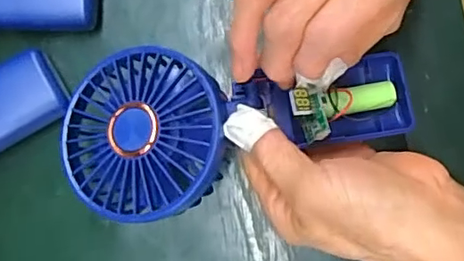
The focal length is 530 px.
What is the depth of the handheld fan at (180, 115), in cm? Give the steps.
Endpoints: (62, 159), (401, 62)
Real size ~ 17.7 cm
Size in pixels = sqrt((401 - 62)**2 + (159 - 62)**2) = 353 px
Distance = focal length * real size / size in pixels = 530 * 17.7 / 353 = 26.6 cm
